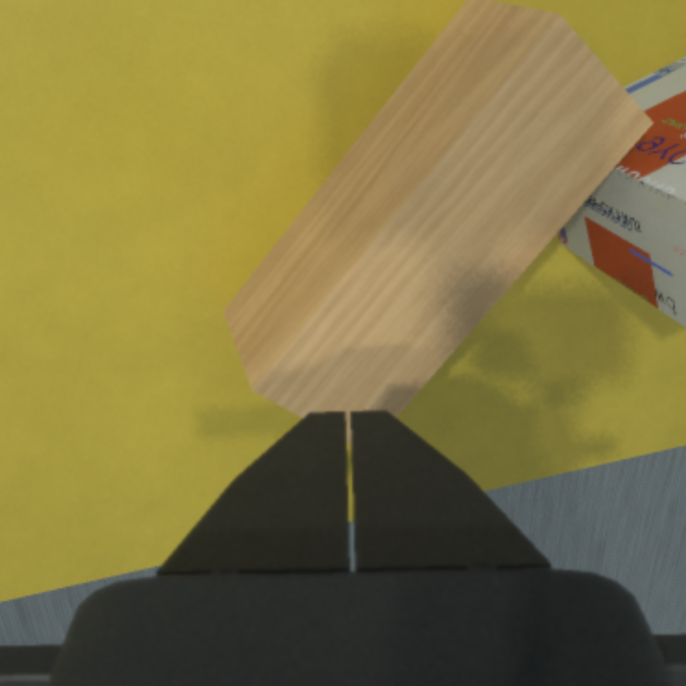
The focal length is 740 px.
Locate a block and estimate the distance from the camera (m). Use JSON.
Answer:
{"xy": [432, 212], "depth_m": 0.232}

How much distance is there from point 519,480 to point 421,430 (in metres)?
0.073

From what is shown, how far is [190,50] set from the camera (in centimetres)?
24.2

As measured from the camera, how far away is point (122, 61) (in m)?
0.237

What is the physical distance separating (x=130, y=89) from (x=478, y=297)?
0.447 ft

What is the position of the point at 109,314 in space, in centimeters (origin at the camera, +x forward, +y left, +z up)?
(27.9, 8.8, 1.1)

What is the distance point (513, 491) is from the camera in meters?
0.396

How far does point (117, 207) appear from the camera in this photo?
260mm

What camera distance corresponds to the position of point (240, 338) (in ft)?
0.883

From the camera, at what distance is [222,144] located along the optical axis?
0.260 meters

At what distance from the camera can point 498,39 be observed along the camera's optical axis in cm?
23.2

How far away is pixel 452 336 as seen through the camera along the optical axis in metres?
0.259

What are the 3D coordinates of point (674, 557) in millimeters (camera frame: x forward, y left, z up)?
(470, -204, -132)
